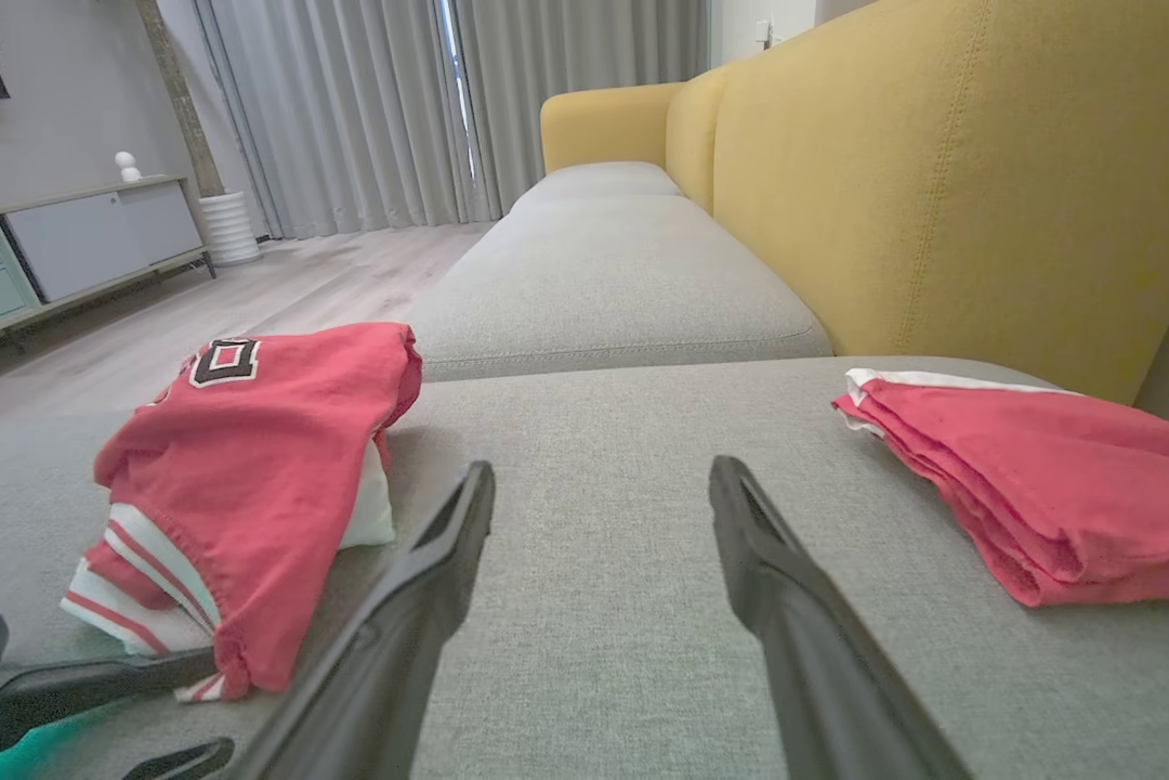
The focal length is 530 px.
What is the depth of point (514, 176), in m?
3.456
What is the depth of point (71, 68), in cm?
226.0
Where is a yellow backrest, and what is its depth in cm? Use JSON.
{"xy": [962, 161], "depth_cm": 46.2}
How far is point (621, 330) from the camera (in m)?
0.605
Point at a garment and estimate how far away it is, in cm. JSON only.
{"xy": [258, 466], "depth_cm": 22.0}
